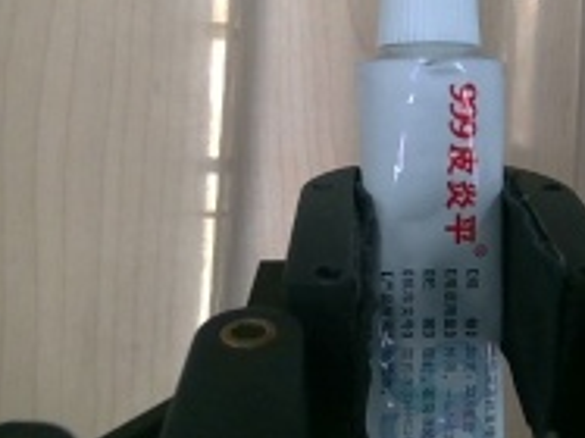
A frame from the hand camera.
(1) how far away is the tube at (427, 201) from the camera in this shot
[millimeters]
Solution: 94 mm
(2) Which lies at the greater depth: pixel (564, 229) or pixel (136, 7)?
Solution: pixel (136, 7)
(3) Along the optical axis, what's the offset from pixel (214, 361) to pixel (117, 270), in millimeters?
Solution: 119 mm
(4) How long would a straight line from pixel (117, 270) to pixel (79, 76) be, in millimeters?
Solution: 53 mm
